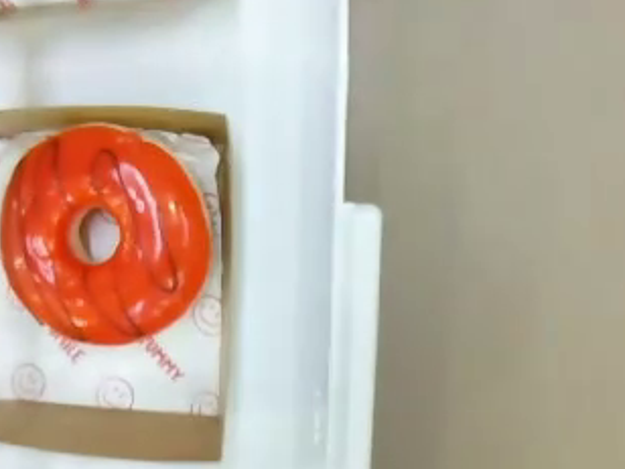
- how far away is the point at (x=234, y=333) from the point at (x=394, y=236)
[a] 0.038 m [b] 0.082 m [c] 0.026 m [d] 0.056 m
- b
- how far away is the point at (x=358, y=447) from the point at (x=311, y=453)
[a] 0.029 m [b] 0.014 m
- a
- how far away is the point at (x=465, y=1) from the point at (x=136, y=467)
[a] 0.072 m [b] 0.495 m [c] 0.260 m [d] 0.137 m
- c
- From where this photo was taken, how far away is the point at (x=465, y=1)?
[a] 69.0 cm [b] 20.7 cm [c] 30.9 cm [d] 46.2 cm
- c
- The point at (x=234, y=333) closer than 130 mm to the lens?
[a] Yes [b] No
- b
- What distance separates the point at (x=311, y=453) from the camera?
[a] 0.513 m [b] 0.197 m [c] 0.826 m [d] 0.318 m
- d
